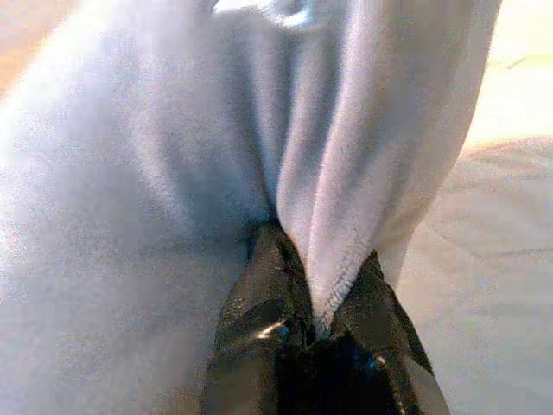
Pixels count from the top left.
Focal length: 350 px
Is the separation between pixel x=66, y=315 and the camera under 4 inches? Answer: yes
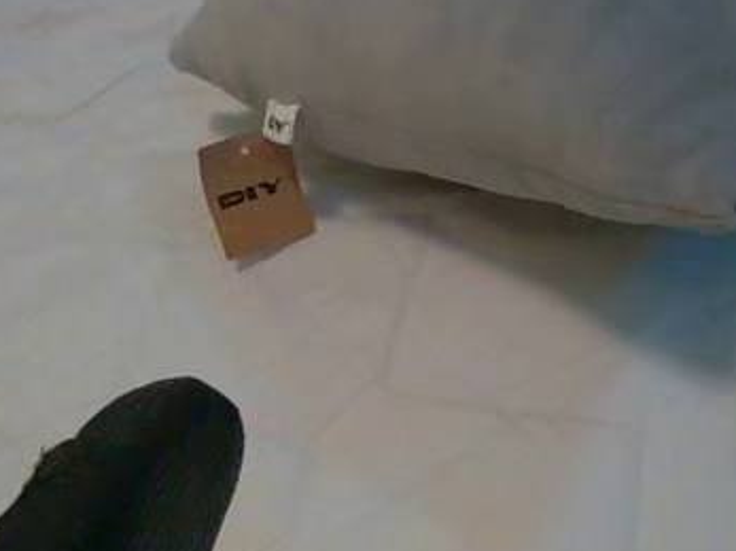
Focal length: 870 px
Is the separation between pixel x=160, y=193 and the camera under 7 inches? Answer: no
